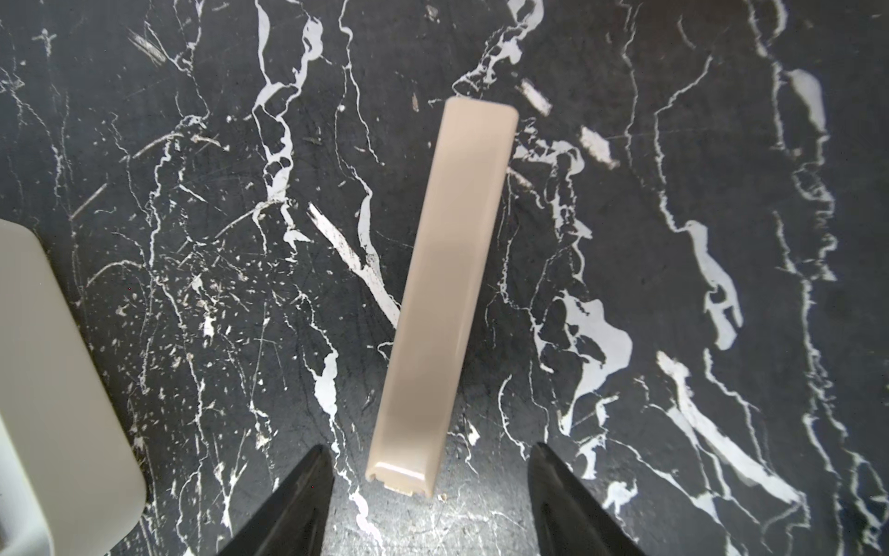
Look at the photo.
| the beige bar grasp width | 26 mm. |
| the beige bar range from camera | 110 mm. |
